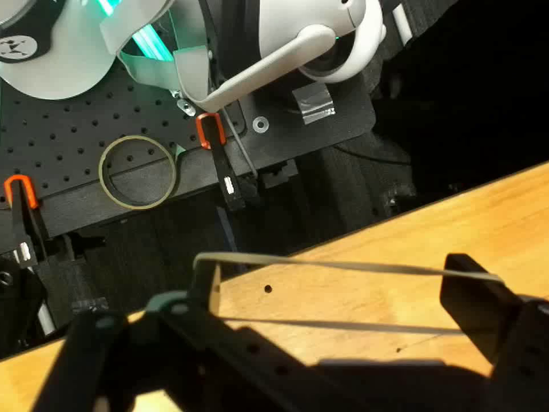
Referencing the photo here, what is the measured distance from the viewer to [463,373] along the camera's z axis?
0.096 metres

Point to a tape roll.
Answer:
[136, 205]

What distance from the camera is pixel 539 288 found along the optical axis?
0.516m

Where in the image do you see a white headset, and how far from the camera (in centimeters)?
(286, 65), 33.9 centimeters

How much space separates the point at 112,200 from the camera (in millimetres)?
503

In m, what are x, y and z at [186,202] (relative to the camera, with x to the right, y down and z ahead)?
(-0.312, -0.011, 1.474)

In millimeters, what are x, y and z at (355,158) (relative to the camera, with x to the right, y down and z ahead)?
(293, -171, 1534)

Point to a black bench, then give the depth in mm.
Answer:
(73,135), 494 mm

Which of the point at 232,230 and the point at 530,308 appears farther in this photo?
the point at 232,230

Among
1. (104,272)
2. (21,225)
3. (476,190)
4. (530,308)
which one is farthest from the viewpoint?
(104,272)

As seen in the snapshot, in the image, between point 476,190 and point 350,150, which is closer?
point 476,190

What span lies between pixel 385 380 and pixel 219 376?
3.6 cm

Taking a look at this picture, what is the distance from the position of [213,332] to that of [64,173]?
1.525ft

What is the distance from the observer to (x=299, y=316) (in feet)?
1.651

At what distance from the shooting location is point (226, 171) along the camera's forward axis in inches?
19.41

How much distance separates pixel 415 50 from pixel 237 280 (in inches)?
41.46

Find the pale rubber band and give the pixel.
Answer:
(339,265)

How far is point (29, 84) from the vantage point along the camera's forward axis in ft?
1.523

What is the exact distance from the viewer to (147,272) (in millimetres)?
1475

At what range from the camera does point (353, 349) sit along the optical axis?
0.509m

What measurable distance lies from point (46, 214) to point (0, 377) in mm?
199
